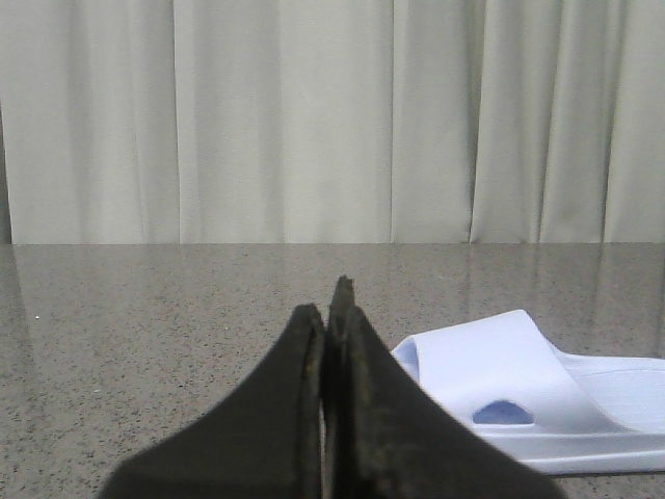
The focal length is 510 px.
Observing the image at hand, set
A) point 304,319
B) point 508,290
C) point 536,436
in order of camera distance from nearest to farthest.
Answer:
1. point 304,319
2. point 536,436
3. point 508,290

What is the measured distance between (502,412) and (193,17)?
62.8 cm

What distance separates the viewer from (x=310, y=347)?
0.334 ft

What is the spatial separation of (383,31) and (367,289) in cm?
35.2

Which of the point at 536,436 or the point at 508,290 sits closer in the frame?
the point at 536,436

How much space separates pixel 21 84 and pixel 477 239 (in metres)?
0.679

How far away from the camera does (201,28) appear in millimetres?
693

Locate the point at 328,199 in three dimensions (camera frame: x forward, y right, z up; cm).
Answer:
(74.6, -0.7, 4.0)

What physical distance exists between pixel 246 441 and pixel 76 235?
796 millimetres

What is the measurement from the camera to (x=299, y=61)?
69.9 centimetres

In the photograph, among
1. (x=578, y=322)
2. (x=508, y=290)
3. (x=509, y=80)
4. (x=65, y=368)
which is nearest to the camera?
(x=65, y=368)

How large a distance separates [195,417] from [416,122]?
508 millimetres

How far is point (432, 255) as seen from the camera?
69.7 cm

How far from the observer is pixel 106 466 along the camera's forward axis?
278mm

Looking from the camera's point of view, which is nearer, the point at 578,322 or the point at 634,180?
the point at 578,322

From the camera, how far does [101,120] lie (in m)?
0.721

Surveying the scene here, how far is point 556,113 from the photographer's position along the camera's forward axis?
2.315 feet

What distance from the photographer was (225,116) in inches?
28.30

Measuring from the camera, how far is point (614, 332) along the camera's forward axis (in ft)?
1.455

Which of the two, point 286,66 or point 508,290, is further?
point 286,66

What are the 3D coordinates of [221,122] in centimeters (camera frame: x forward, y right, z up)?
(72.0, -15.8, 14.7)

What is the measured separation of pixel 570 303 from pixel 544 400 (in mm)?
279

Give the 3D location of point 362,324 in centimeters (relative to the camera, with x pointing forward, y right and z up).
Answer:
(11.1, 0.6, -2.2)
